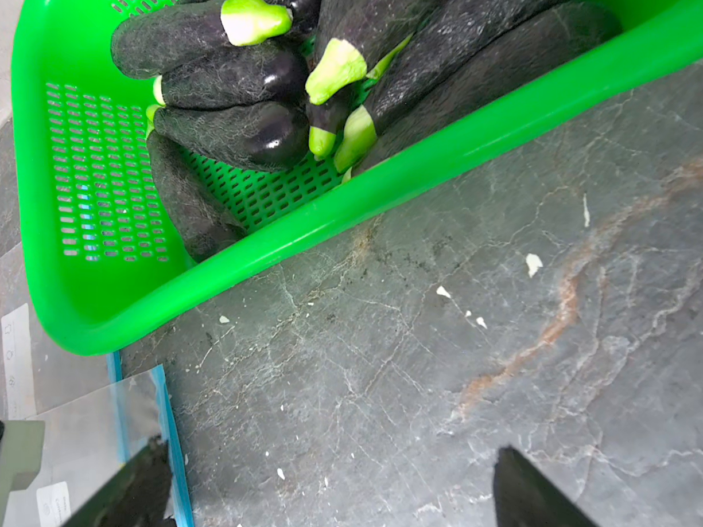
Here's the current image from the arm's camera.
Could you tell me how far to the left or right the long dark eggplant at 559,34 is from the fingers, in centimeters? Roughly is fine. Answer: right: 10 cm
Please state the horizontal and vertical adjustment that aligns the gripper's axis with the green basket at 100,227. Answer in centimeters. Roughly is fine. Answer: left: 16 cm, down: 2 cm
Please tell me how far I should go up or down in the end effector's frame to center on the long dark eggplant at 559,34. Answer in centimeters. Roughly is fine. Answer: up: 9 cm
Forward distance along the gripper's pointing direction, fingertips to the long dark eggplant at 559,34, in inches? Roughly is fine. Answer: 5 in
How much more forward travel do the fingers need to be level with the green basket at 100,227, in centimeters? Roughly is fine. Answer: 18 cm
